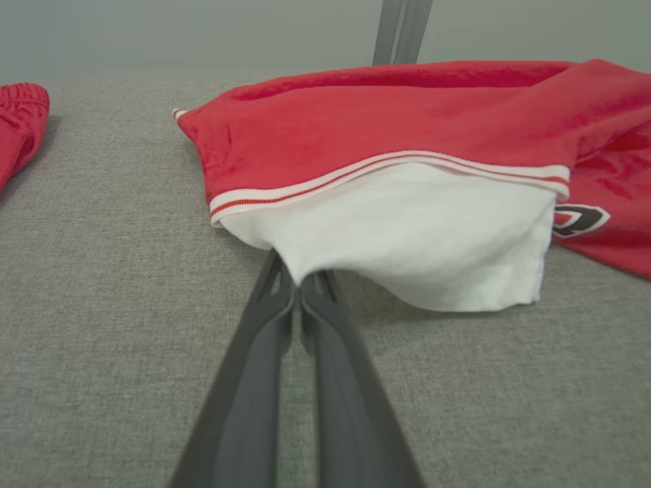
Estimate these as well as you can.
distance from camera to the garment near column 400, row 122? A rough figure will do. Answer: ~20 centimetres
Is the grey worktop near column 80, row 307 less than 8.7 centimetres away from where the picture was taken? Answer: no
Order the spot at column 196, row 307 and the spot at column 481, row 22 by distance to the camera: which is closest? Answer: the spot at column 196, row 307
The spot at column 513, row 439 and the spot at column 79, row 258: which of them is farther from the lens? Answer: the spot at column 79, row 258
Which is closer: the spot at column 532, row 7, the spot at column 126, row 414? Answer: the spot at column 126, row 414
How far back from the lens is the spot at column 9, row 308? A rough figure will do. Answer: ~13 centimetres
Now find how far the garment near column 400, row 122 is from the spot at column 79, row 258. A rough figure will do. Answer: ~18 centimetres
